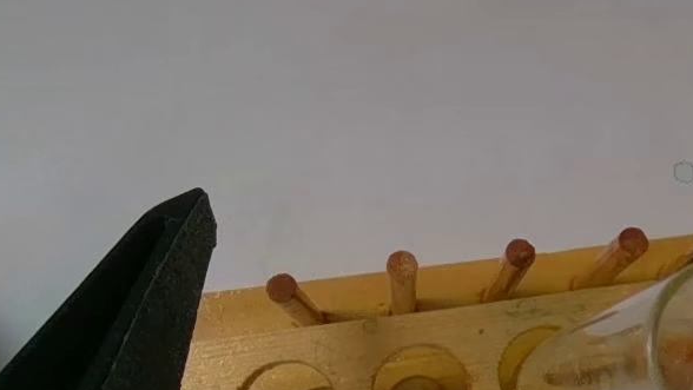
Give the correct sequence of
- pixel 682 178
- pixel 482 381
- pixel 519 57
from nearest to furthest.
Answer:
pixel 482 381
pixel 682 178
pixel 519 57

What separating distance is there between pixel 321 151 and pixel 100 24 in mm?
103

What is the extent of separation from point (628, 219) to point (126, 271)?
21.3 centimetres

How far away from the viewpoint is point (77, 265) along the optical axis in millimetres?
284

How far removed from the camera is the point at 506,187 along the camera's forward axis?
0.278 m

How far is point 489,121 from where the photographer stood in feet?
0.943

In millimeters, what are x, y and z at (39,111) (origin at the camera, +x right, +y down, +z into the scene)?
(-114, -31, 306)

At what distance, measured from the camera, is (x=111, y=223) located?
28.8cm

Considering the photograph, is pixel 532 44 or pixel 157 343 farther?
pixel 532 44

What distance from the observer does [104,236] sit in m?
0.287

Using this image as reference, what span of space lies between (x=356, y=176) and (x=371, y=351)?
0.118 meters

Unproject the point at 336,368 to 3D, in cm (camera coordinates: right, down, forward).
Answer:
(-0.2, 4.0, 17.5)

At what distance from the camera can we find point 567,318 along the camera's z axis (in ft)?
0.563

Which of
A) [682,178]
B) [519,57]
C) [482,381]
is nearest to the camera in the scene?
[482,381]

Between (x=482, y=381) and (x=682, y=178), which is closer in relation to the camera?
(x=482, y=381)

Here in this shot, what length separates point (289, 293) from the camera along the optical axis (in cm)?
19.5

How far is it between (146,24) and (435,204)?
135mm

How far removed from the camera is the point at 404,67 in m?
0.298

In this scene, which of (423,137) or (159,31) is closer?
(423,137)

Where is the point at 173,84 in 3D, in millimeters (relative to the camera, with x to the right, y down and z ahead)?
(-64, -42, 305)

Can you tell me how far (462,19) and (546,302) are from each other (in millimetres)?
161

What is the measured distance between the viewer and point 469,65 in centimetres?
29.7

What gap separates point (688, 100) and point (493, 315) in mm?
162
